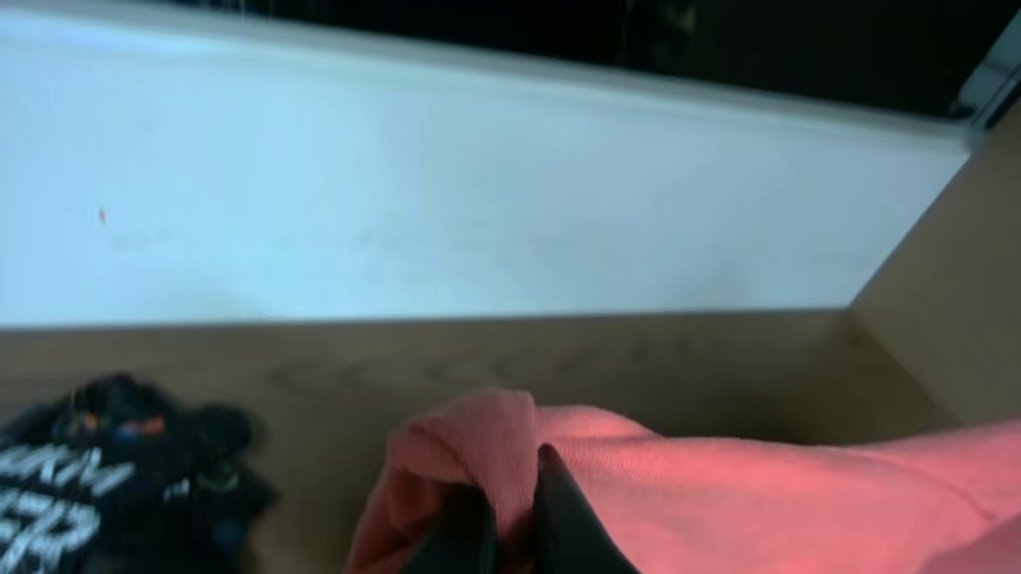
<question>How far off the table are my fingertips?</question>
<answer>Approximately 0.478 meters</answer>
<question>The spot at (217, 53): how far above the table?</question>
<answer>Approximately 0.356 meters</answer>
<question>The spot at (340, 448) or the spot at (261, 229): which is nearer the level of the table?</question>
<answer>The spot at (340, 448)</answer>
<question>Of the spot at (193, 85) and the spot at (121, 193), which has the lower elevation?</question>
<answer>The spot at (121, 193)</answer>
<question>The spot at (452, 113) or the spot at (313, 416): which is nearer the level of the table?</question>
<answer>The spot at (313, 416)</answer>
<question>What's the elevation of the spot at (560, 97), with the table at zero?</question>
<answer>Approximately 0.356 meters</answer>
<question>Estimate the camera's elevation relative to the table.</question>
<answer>Approximately 0.564 meters</answer>
